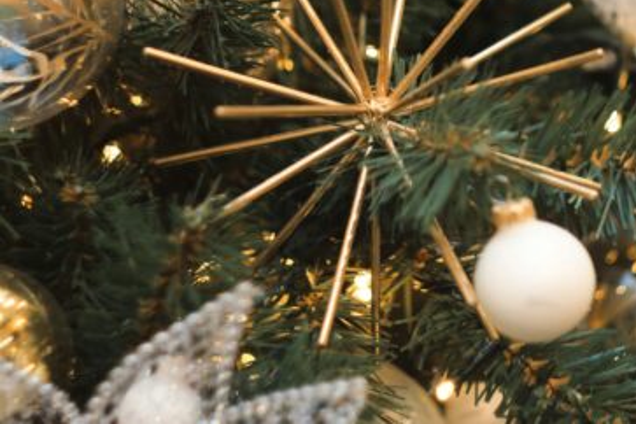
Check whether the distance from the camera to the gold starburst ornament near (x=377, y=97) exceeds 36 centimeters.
yes
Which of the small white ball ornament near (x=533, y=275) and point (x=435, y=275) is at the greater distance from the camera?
point (x=435, y=275)
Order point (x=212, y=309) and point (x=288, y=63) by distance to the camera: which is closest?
point (x=212, y=309)
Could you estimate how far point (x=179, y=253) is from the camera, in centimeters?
49.3 centimeters
